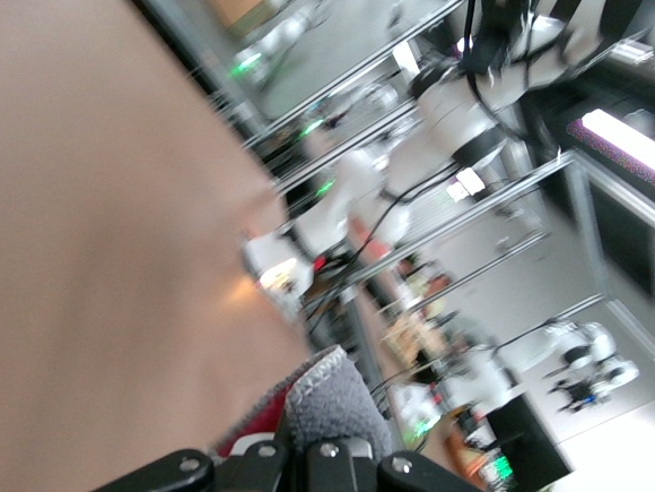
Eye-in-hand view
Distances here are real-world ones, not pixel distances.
### Distance of the spot at pixel (x=358, y=155) relative to the spot at pixel (x=252, y=390)?
23.1 in

### Depth estimate for the spot at pixel (x=294, y=414), please.
5.1 in

### If you stretched a string from the spot at pixel (x=309, y=262) straight to the spot at pixel (x=294, y=414), how long would it be?
40.6 in

### Which is the closer of the two, the spot at pixel (x=185, y=389) or the spot at pixel (x=252, y=390)?
the spot at pixel (x=185, y=389)

### What is the distance between the camera and the spot at pixel (x=309, y=262)?
45.6 in

### Give me the depth of the spot at pixel (x=335, y=231).
43.2 in

